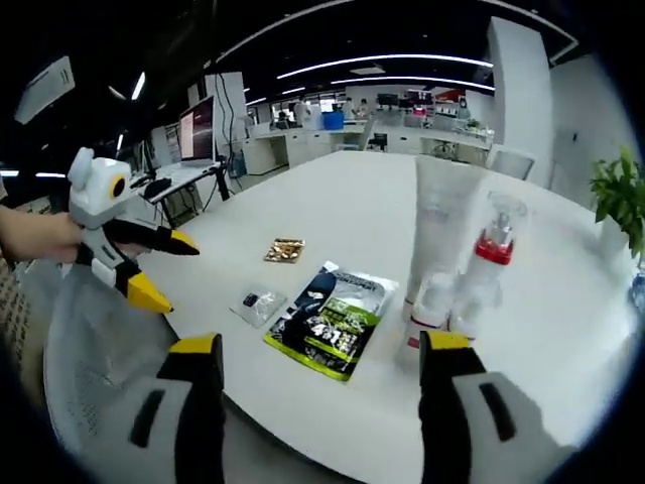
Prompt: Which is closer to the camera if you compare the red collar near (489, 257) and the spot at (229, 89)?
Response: Going with the red collar near (489, 257).

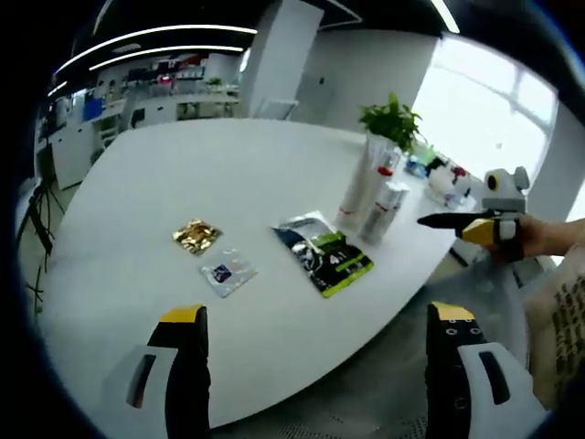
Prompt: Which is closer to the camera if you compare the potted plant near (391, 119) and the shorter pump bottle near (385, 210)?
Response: Going with the shorter pump bottle.

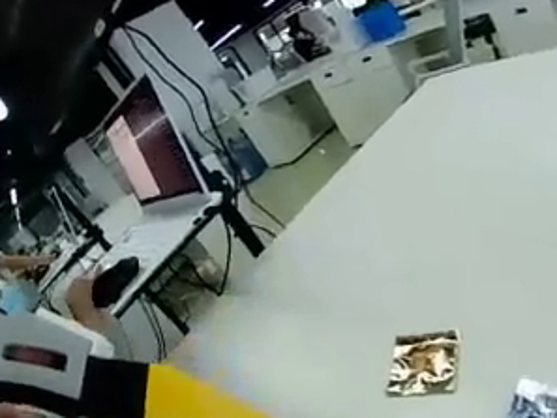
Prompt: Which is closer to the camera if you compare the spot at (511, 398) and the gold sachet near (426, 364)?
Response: Going with the spot at (511, 398).

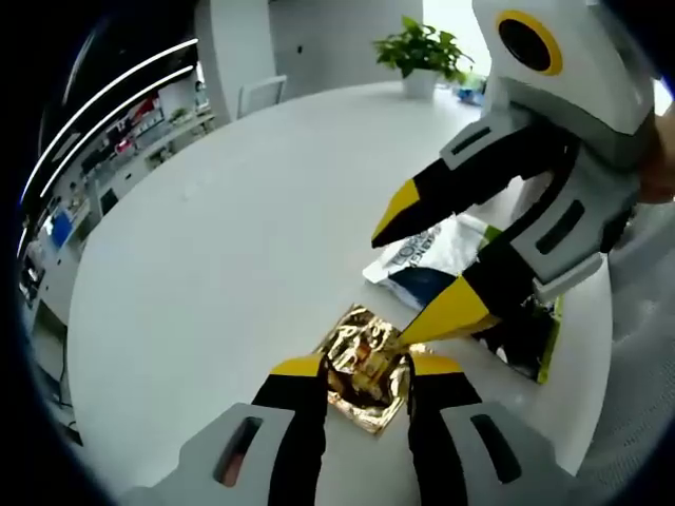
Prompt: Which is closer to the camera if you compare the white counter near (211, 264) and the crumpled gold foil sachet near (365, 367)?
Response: Going with the crumpled gold foil sachet.

